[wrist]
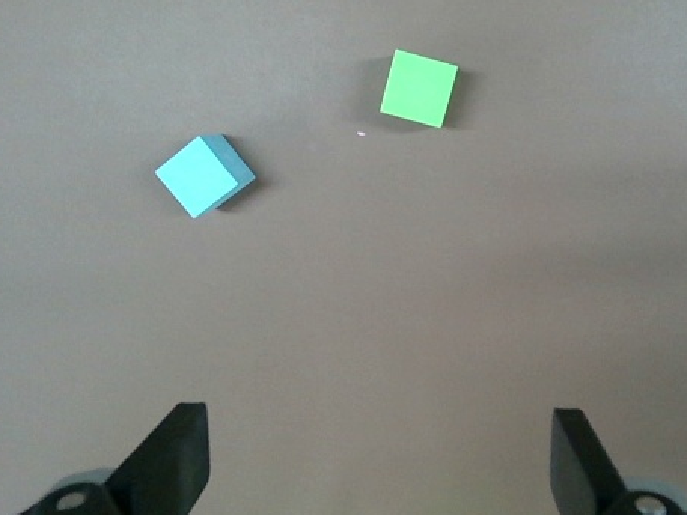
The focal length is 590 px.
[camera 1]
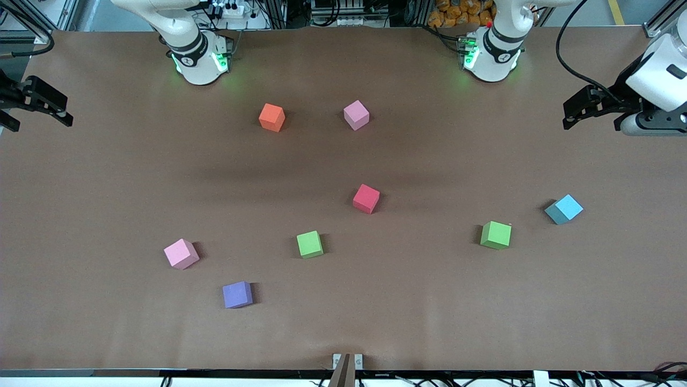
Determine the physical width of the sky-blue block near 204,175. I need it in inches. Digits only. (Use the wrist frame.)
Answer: 3.1
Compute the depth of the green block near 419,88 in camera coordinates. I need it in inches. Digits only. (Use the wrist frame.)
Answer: 21.7
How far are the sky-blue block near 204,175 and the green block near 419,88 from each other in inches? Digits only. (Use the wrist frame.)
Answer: 8.8
